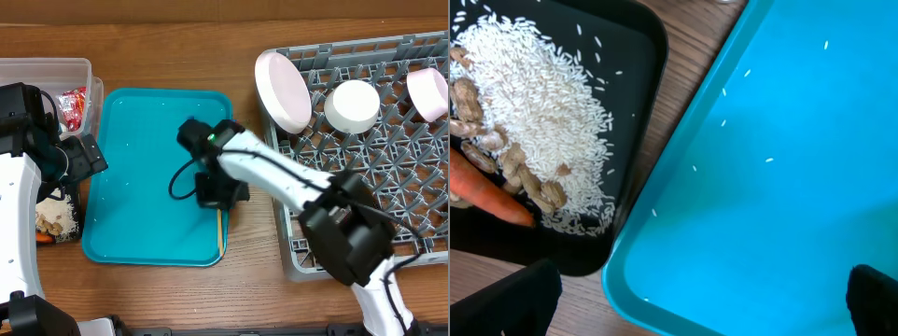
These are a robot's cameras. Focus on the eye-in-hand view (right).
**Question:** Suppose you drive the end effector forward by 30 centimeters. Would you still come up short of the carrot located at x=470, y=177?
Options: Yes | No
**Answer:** No

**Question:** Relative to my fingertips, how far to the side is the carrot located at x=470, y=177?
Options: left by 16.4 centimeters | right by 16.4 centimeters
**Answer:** left by 16.4 centimeters

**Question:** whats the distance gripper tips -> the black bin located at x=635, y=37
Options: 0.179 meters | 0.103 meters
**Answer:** 0.179 meters

